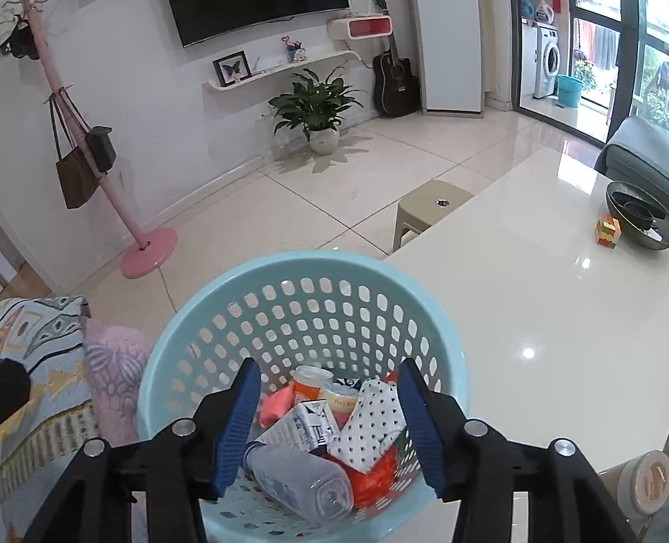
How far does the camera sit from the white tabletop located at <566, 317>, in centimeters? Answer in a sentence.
The camera is separated from the white tabletop located at <566, 317> by 46.3 centimeters.
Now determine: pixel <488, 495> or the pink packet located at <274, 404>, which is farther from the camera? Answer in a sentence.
Of the pair pixel <488, 495> and the pink packet located at <274, 404>, the one farther out is the pink packet located at <274, 404>.
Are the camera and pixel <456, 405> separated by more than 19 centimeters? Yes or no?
No.
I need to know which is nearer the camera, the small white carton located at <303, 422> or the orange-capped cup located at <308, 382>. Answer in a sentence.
In the depth comparison of the small white carton located at <303, 422> and the orange-capped cup located at <308, 382>, the closer one is the small white carton.
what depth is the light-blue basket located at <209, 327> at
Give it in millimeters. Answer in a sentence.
Measured from the camera, the light-blue basket located at <209, 327> is 305 millimeters away.
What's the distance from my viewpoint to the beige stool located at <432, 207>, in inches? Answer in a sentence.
The beige stool located at <432, 207> has a depth from the camera of 37.2 inches.
